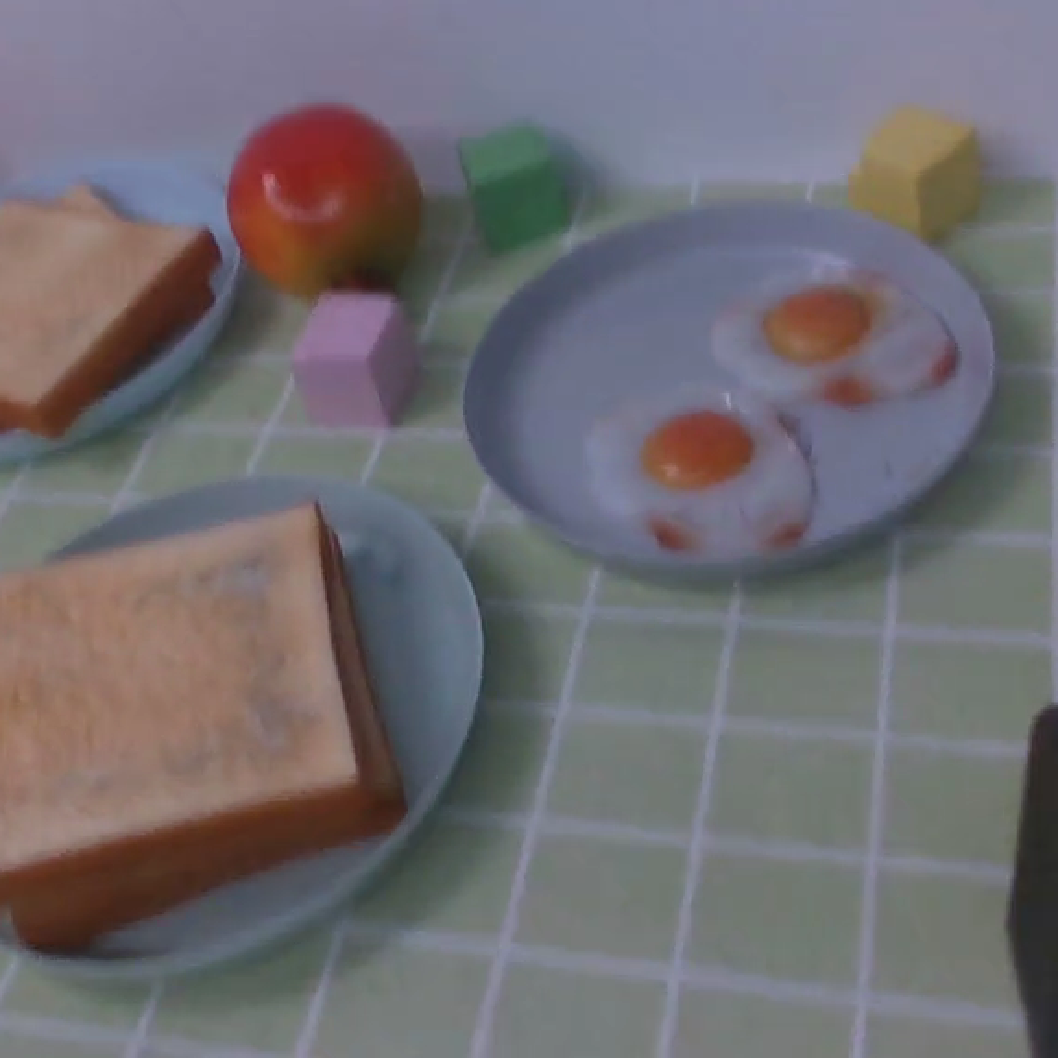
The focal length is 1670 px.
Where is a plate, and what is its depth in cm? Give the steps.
Location: (597, 336)
Opposite edges: (468, 435), (991, 348)
Apparent size = sqrt((991 - 468)^2 + (435 - 348)^2) = 530 px
Physical size: about 18.5 cm
Distance from the camera = focal length * physical size / apparent size = 1670 * 18.5 / 530 = 58.3 cm
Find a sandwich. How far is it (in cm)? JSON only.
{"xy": [180, 761], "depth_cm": 48.2}
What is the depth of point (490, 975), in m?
0.458
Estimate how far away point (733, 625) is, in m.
0.530
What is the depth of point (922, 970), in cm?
43.2
